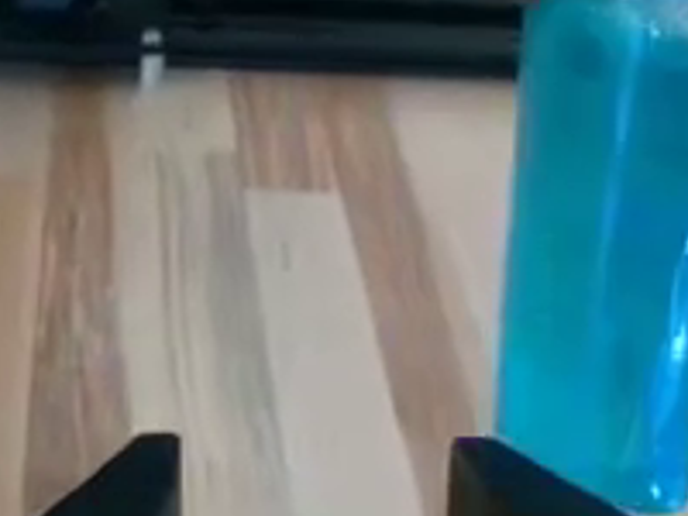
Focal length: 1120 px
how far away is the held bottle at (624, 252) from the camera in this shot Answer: 14.8 centimeters.
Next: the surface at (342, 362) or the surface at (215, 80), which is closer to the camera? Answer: The surface at (342, 362).
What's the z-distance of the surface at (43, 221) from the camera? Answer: 45.9 centimeters.
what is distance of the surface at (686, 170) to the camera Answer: 14.4 centimeters.
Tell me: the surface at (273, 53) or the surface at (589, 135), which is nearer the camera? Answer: The surface at (589, 135).
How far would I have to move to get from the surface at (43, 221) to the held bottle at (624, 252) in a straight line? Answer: 35.2 centimeters.
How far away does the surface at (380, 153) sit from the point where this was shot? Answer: 54.4 centimeters.
